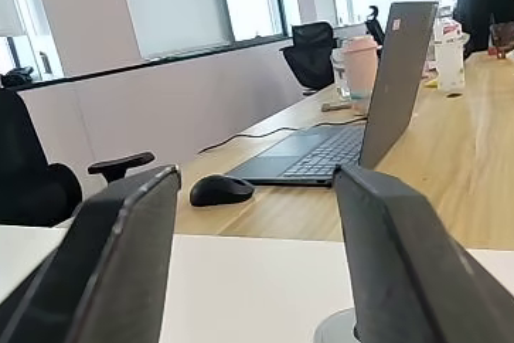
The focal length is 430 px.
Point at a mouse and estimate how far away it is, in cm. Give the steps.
Location: (215, 190)
Endpoints: (190, 192), (254, 186)
Size in the image = sqrt((254 - 190)^2 + (192 - 186)^2) = 64 px
Physical size ≈ 9.2 cm
Depth = focal length * physical size / size in the image = 430 * 9.2 / 64 = 61.8 cm
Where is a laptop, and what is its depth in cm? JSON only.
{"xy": [306, 159], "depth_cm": 72.1}
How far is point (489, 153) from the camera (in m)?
0.590
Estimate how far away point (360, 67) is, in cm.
99.5
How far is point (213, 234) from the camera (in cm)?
51.2
